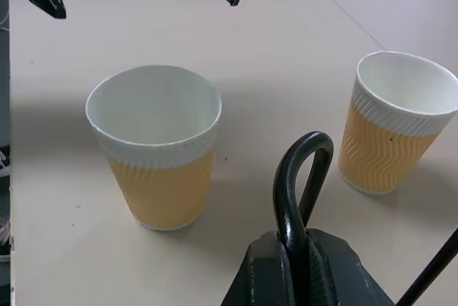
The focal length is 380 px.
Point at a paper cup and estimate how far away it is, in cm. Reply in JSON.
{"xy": [155, 114], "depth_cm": 24.5}
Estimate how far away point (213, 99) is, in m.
0.223
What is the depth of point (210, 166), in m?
0.239
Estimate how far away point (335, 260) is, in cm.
7.8
